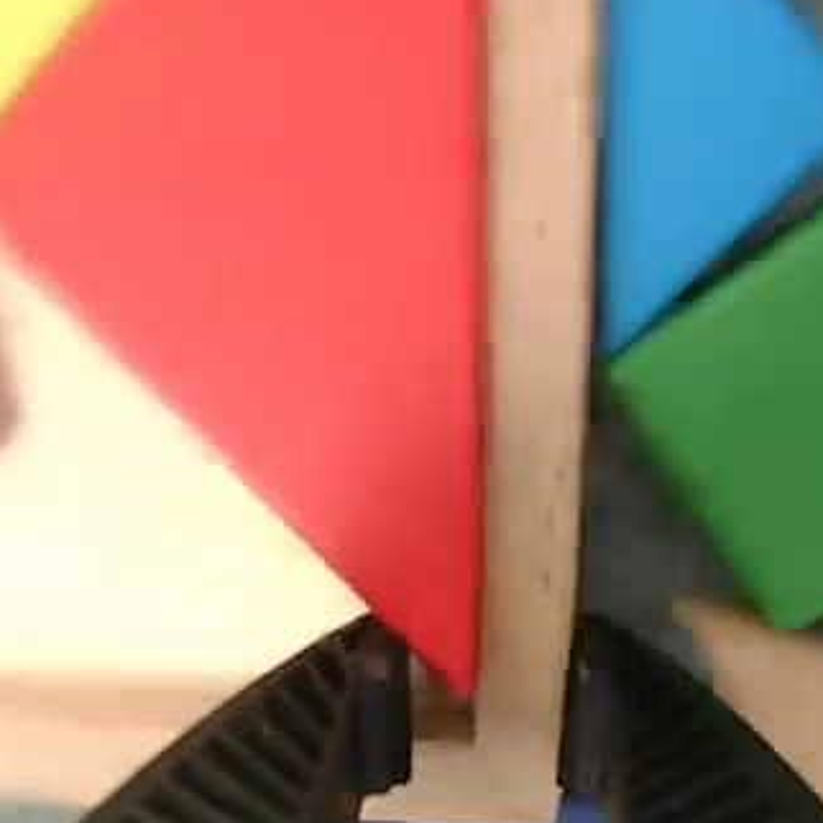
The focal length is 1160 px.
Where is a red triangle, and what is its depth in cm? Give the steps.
Location: (261, 238)
Edge pixels: (33, 269), (481, 272)
Size in the image = √((481 − 33)² + (272 − 269)²) = 448 px
Physical size ≈ 4.5 cm
Distance from the camera = focal length × physical size / size in the image = 1160 × 4.5 / 448 = 11.7 cm
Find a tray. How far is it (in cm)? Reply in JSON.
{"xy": [535, 238], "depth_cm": 11.5}
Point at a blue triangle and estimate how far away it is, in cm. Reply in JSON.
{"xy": [704, 83], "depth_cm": 11.1}
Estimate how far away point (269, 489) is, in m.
0.121
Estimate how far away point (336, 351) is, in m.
0.117
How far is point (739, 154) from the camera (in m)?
0.113
